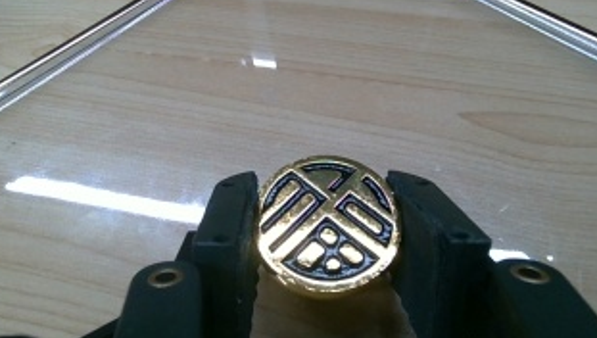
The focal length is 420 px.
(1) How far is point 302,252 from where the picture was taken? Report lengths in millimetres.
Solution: Somewhere near 83 millimetres.
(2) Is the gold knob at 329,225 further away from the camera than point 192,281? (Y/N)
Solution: Y
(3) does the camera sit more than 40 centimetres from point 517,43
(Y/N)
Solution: N
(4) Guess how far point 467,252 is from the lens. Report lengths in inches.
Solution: Roughly 2.7 inches.
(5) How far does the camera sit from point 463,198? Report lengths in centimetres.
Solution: Around 12.8 centimetres.
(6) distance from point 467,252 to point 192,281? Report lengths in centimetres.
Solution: About 4.5 centimetres, straight-line.
